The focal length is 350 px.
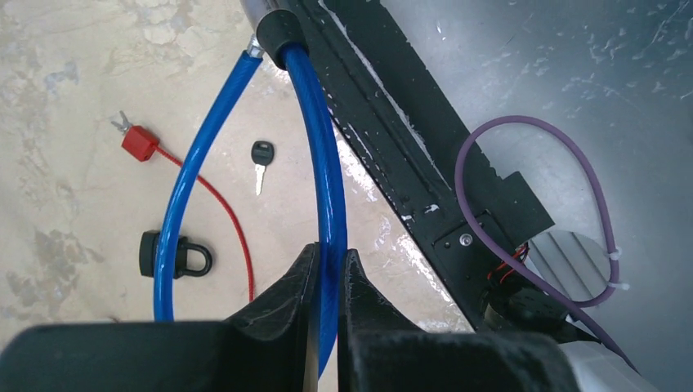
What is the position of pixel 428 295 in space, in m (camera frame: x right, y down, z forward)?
(0.086, 0.108, 0.394)

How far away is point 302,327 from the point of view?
0.08 m

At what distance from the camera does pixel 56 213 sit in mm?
478

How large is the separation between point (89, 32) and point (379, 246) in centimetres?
45.4

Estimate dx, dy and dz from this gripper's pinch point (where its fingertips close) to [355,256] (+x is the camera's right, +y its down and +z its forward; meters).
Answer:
(0.009, -0.003, -0.018)

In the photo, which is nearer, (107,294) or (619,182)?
(619,182)

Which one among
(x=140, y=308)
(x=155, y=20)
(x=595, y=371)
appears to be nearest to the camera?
(x=595, y=371)

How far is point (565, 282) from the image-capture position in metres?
0.36

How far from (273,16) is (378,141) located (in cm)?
22.3

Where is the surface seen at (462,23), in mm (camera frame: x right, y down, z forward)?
(112, -177, 352)

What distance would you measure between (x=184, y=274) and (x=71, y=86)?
11.39 inches

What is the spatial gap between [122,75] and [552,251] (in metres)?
0.54

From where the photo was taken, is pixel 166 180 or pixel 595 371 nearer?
pixel 595 371

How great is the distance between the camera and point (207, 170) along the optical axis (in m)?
0.43

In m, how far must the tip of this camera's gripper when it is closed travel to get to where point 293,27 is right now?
0.12

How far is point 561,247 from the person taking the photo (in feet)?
1.17

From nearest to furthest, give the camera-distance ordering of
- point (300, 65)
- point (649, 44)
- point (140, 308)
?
point (300, 65)
point (649, 44)
point (140, 308)

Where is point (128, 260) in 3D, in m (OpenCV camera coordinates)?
(-0.297, 0.081, 0.463)

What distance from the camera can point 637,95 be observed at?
0.33 m

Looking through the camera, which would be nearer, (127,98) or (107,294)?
(127,98)

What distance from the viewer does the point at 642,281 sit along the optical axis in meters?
0.34

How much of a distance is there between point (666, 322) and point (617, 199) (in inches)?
5.17

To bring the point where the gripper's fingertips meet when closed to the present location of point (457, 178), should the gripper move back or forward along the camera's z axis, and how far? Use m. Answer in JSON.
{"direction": "forward", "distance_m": 0.172}

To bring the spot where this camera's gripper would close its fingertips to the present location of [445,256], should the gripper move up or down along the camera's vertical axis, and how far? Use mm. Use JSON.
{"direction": "down", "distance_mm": 37}

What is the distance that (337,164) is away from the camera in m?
0.15

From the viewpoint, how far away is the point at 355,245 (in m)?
0.40

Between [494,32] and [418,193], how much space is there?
0.18 meters
